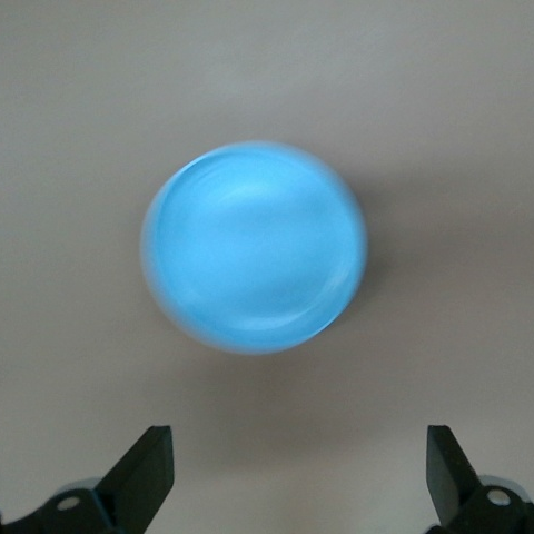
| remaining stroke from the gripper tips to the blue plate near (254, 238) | 10.2 inches |
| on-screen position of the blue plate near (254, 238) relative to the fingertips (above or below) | above |
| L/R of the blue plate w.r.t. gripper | left |
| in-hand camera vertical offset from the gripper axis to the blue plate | 2.8 inches up |
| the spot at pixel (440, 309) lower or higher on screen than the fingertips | higher |
